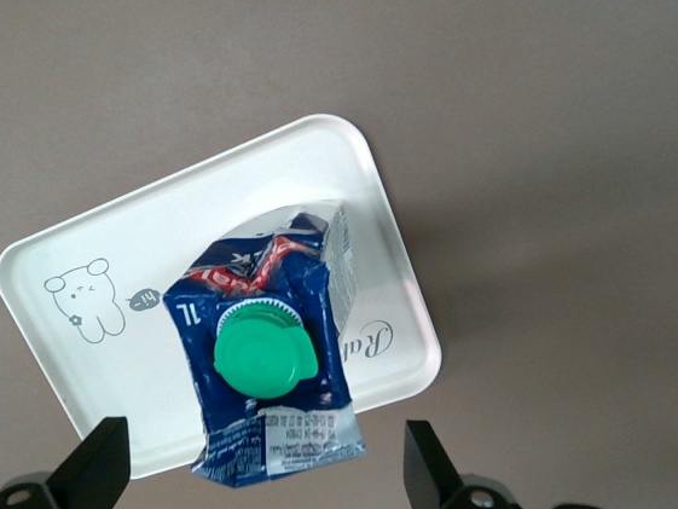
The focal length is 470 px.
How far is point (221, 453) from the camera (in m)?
0.164
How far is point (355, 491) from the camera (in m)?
0.394
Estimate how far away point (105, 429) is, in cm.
13.7
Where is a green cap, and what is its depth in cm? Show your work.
Position in the image: (265, 353)
Edge pixels: (237, 305), (284, 395)
Apparent size = sqrt((284 - 237)^2 + (395 - 305)^2) = 102 px
Actual size ≈ 3.4 cm
Distance from the camera = focal length * actual size / apparent size = 470 * 3.4 / 102 = 15.7 cm
